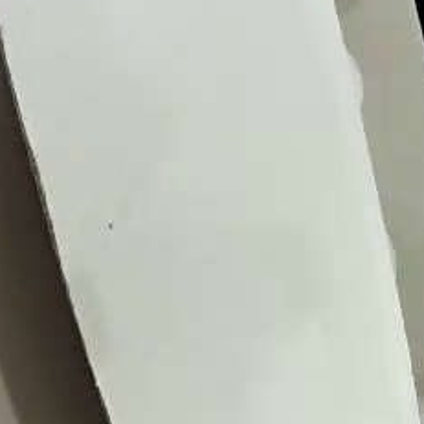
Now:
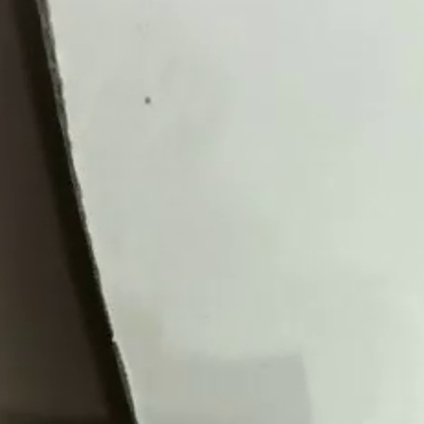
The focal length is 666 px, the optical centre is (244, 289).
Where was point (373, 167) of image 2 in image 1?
[288, 251]
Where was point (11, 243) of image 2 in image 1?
[30, 318]
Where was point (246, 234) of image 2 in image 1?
[186, 308]
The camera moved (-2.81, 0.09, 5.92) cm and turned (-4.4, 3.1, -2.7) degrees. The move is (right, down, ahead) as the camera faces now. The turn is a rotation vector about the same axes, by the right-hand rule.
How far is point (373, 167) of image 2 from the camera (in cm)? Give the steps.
In image 1: (288, 251)
Lens distortion: small
With the camera's turn undone = (288, 251) rotated by (4.4, -3.1, 2.7) degrees = (255, 201)
Disparity in x = 255 - 373 = -118 px
Pixels from centre = 255 - 244 = 11 px
Depth = (focal length * move right - pixels from centre * move ahead) / disparity = (666 * (-2.81) - 11 * 5.92) / (-118) = (-1871.46 - 65.12) / (-118) = -1936.58 / (-118) = 16.4 cm
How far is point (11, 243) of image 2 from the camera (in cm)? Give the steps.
In image 1: (30, 318)
Lens distortion: too large to triangulate
Depth by eye ≈ 15.9 cm
